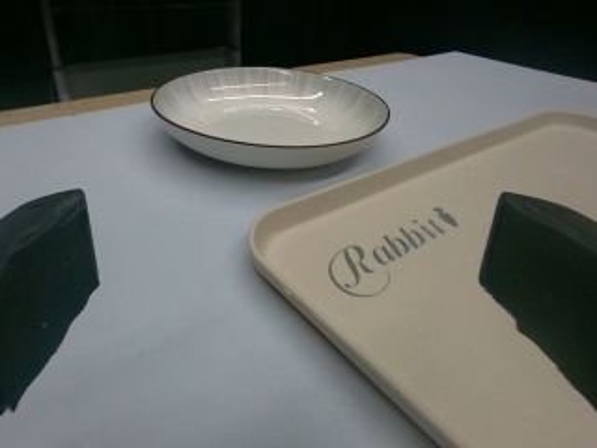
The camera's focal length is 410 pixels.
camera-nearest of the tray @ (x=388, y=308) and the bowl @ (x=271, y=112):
tray
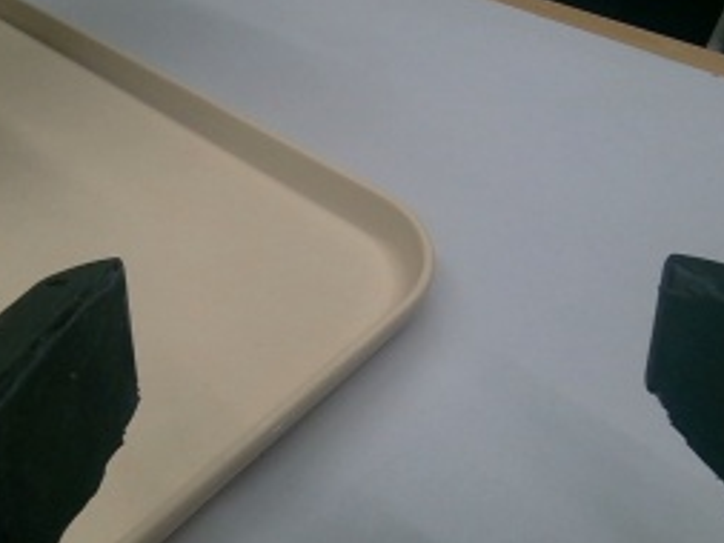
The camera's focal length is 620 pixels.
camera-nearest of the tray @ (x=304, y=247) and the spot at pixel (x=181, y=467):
spot at pixel (x=181, y=467)
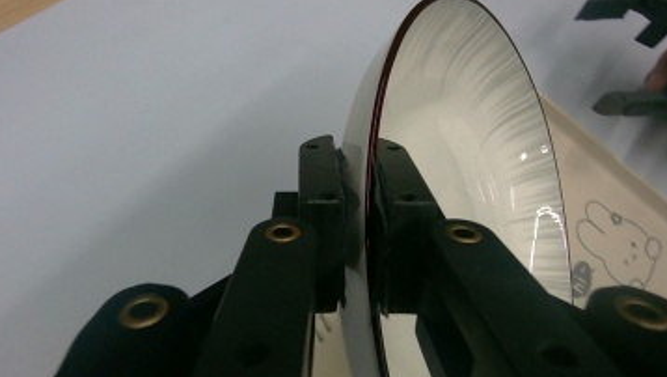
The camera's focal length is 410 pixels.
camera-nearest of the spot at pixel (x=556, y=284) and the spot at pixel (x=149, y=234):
spot at pixel (x=556, y=284)
